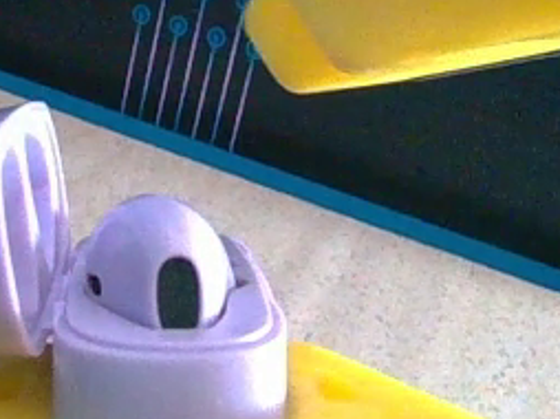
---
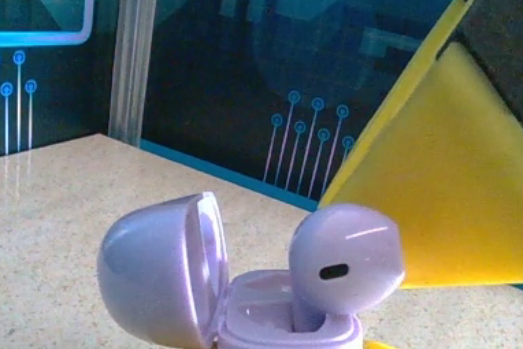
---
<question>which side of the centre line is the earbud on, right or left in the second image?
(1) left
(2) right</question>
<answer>(2) right</answer>
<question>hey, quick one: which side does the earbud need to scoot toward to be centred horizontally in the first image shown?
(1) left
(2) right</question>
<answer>(2) right</answer>
